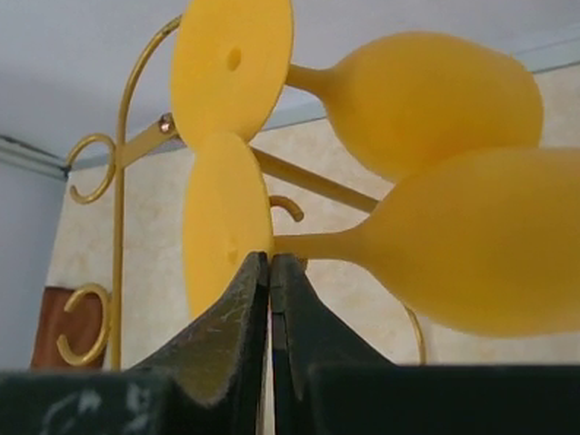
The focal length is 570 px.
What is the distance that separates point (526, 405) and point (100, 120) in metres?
0.857

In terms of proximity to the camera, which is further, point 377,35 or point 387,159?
point 377,35

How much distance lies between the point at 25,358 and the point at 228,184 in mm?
919

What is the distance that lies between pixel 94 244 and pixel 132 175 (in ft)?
0.394

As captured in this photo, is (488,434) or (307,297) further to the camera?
(307,297)

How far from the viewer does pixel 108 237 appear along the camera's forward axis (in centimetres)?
84.6

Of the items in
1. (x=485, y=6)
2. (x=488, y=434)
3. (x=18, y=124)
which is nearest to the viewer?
(x=488, y=434)

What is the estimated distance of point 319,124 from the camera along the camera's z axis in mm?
638

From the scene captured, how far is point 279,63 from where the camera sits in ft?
0.580

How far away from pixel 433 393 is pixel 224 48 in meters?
0.183

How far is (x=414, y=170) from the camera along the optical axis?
212mm

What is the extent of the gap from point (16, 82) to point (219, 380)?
760mm

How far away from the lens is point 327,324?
0.312 ft

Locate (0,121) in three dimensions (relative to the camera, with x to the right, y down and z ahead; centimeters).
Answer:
(-44.7, -14.8, 86.9)

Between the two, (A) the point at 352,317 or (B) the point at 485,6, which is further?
(A) the point at 352,317

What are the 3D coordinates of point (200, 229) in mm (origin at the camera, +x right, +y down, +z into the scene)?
(-30, 4, 195)

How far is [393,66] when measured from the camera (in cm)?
20.9

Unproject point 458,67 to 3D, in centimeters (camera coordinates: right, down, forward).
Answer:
(6.4, -5.7, 21.4)

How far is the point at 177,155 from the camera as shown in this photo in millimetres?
790

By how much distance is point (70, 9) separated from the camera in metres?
0.544

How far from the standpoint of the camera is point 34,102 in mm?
786

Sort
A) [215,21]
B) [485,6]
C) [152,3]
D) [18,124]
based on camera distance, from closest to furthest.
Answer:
1. [215,21]
2. [485,6]
3. [152,3]
4. [18,124]

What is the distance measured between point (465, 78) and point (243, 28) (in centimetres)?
8.6
